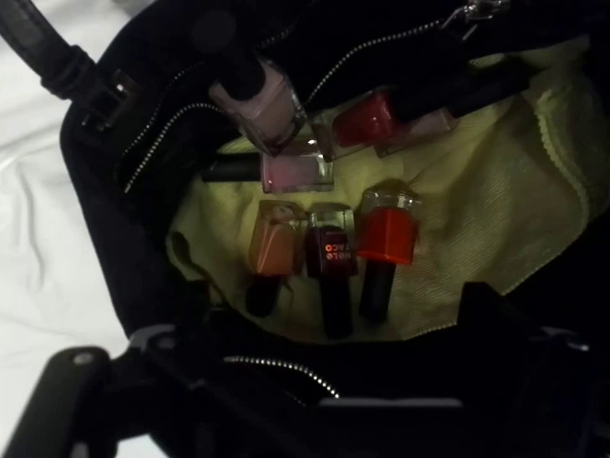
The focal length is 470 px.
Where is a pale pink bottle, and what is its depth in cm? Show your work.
Location: (253, 93)
Edge pixels: (218, 105), (267, 60)
Apparent size = √((267 - 218)² + (105 - 60)²) = 67 px
Physical size ≈ 2.7 cm
Depth = focal length × physical size / apparent size = 470 × 2.7 / 67 = 18.9 cm
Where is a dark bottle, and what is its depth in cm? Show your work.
Location: (329, 245)
Edge pixels: (327, 203), (336, 338)
Apparent size = √((336 - 327)² + (338 - 203)²) = 135 px
Physical size ≈ 8.9 cm
Depth = focal length × physical size / apparent size = 470 × 8.9 / 135 = 31.0 cm
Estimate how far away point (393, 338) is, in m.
0.283
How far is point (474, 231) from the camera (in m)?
0.259
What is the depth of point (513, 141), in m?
0.249
